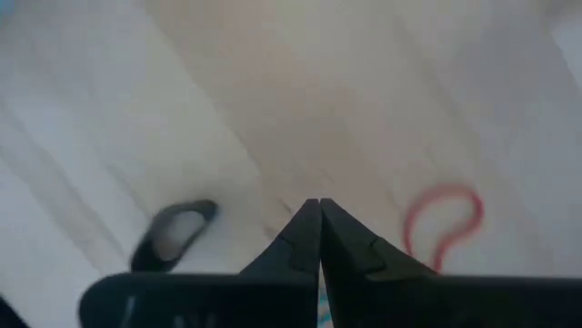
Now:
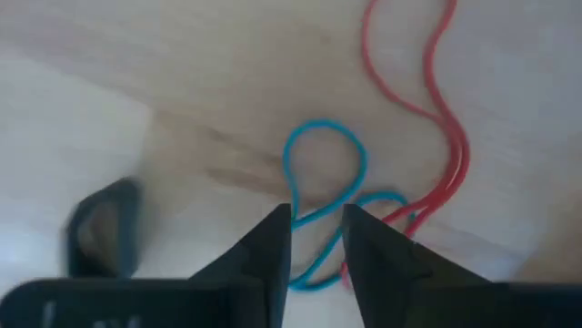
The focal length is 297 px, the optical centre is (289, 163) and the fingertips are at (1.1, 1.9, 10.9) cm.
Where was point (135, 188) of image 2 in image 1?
[215, 210]
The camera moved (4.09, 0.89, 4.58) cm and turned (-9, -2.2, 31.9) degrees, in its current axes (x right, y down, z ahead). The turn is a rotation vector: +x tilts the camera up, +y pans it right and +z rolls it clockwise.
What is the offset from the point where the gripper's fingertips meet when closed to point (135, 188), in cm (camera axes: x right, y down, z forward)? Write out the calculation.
Match in image 1: (215, 210)
Lens distortion: small
Without the rotation = (215, 210) rotated by (9, 2.2, -31.9) degrees = (250, 193)
Shift in x = 250 - 135 = 115 px
Pixels from centre = 250 - 289 = -39 px
Depth = (focal length · move right - pixels from centre · move ahead) / shift = (297 · 4.09 - (-39) · 4.58) / 115 = (1214.73 - (-178.62)) / 115 = 1393.35 / 115 = 12.1 cm
Right of the camera = (x - centre x) · depth / focal length = (135 - 289) · 12.1 / 297 = -6.3 cm
Down from the camera = (y - centre y) · depth / focal length = (188 - 163) · 12.1 / 297 = 1.0 cm
Offset = (right, down, depth) - fingertips = (-6.3, 1.0, 12.1) - (1.1, 1.9, 10.9) = (-7.4, -0.9, 1.2) cm
If I closed now, would that point be between the fingertips? no
